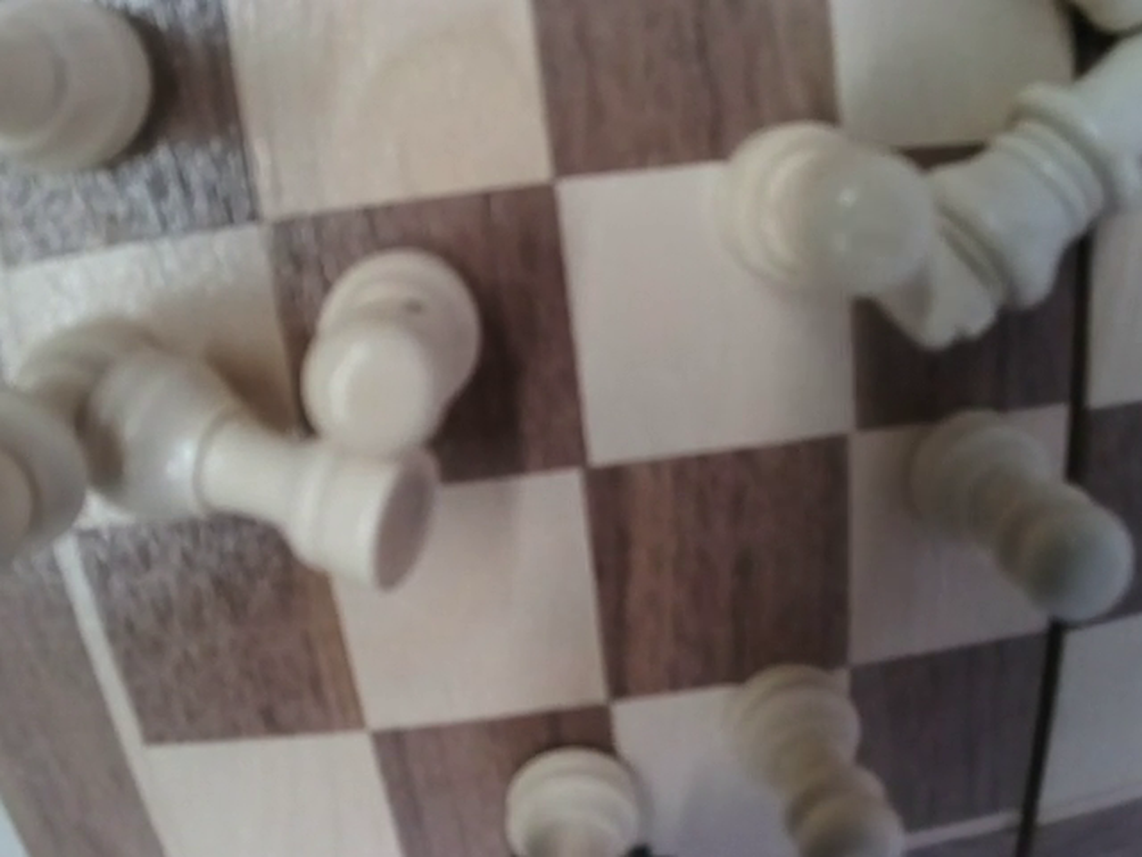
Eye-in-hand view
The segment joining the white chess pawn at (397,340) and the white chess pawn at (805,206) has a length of 33 mm.
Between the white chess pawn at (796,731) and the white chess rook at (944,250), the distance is 55 mm.
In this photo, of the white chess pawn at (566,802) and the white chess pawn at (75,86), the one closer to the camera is the white chess pawn at (75,86).
